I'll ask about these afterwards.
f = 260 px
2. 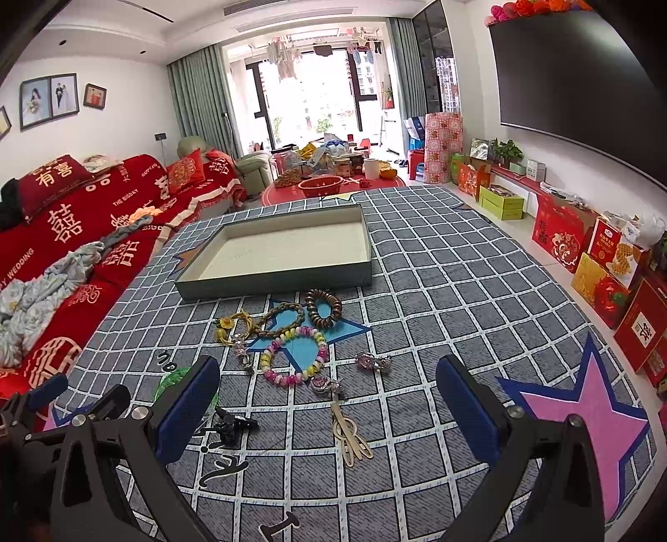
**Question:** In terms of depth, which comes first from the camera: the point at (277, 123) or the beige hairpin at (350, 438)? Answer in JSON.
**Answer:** {"answer": "beige hairpin at (350, 438)"}

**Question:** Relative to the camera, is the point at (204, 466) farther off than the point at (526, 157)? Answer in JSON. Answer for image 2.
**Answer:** {"answer": false}

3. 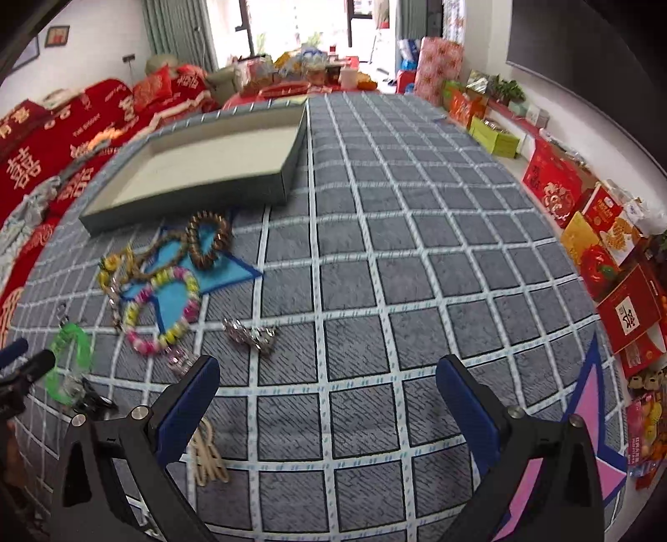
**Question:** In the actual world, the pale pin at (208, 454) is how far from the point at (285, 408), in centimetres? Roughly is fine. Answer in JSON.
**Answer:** {"answer_cm": 5}

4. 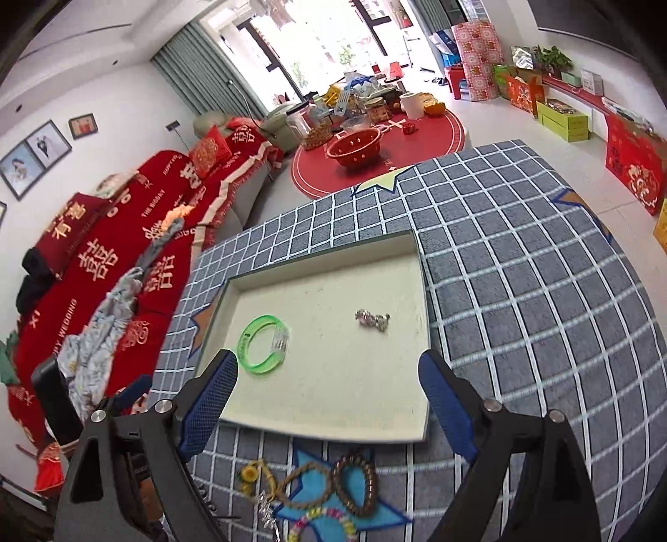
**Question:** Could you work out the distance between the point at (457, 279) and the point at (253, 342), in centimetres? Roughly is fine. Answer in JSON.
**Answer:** {"answer_cm": 26}

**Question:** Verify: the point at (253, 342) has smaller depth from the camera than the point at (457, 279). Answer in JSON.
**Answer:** {"answer": false}

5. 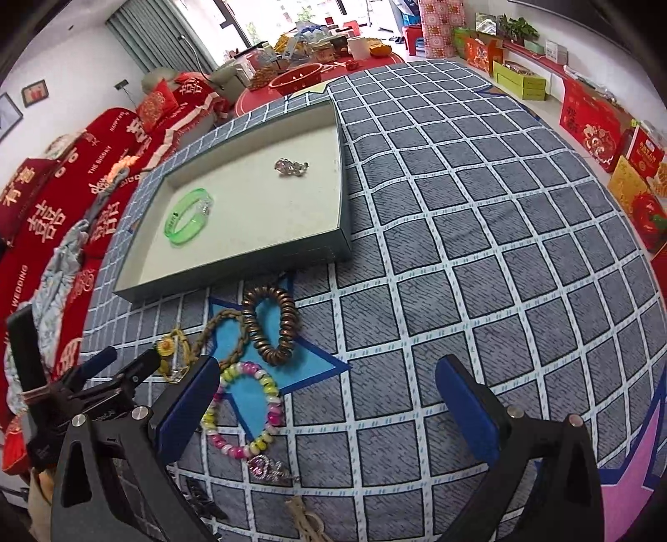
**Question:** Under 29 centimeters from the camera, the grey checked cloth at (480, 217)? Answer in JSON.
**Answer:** {"answer": true}

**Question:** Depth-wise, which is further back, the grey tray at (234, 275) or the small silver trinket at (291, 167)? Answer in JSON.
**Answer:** {"answer": "small silver trinket"}

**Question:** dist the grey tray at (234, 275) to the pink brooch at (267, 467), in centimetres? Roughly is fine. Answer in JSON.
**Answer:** {"answer_cm": 15}

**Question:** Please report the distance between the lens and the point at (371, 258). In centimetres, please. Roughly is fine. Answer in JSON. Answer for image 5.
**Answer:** {"answer_cm": 18}

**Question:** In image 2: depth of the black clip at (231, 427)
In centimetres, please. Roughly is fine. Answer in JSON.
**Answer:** {"answer_cm": 18}

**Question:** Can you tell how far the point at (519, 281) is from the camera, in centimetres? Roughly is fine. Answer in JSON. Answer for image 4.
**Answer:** {"answer_cm": 20}

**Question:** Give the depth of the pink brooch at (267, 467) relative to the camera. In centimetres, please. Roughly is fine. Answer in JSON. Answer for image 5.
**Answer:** {"answer_cm": 13}

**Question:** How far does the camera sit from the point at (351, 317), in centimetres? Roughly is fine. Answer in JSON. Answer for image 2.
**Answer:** {"answer_cm": 28}

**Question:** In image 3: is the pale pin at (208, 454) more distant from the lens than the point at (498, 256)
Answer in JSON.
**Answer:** {"answer": false}

